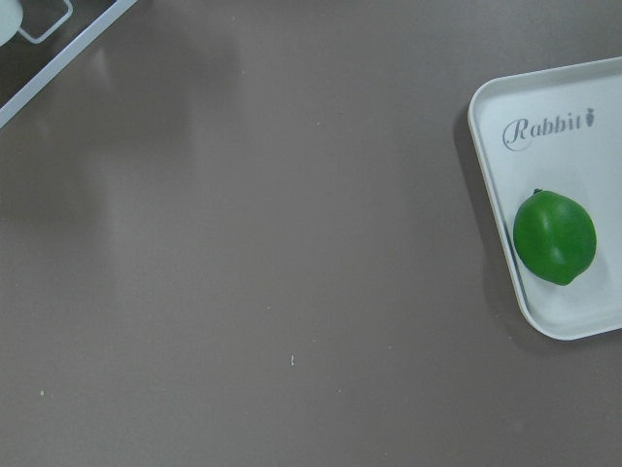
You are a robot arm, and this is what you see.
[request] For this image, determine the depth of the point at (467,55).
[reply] approx. 400 millimetres
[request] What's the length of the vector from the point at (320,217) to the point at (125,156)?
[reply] approx. 167 millimetres
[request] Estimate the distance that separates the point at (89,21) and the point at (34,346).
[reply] approx. 269 millimetres
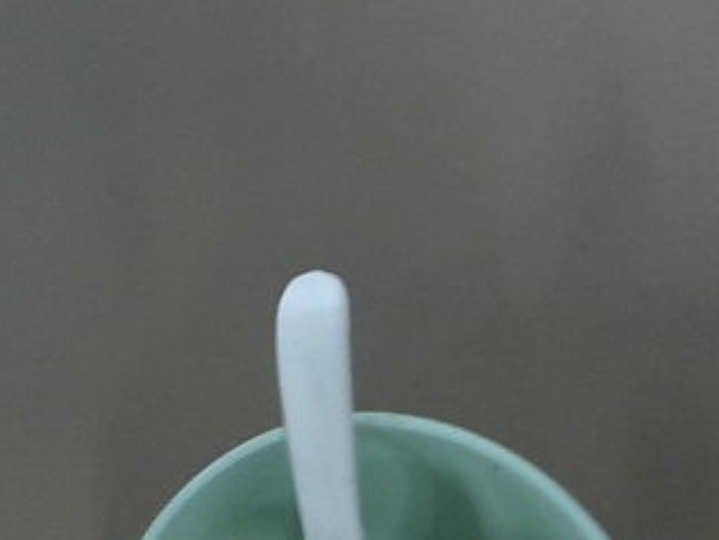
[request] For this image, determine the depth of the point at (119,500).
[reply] approx. 316 millimetres
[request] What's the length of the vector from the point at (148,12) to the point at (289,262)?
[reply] approx. 98 millimetres
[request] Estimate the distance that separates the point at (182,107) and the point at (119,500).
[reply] approx. 124 millimetres
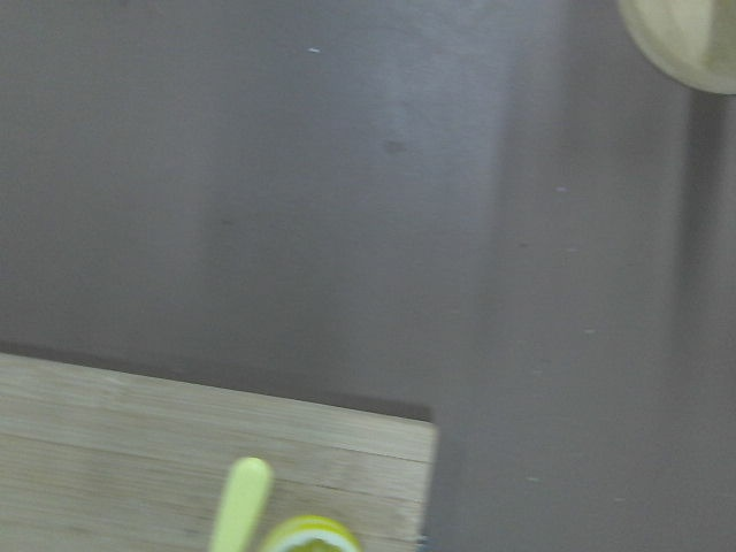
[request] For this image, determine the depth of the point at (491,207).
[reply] approx. 338 millimetres
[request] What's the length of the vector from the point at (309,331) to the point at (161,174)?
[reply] approx. 134 millimetres
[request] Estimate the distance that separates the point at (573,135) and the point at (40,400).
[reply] approx. 360 millimetres
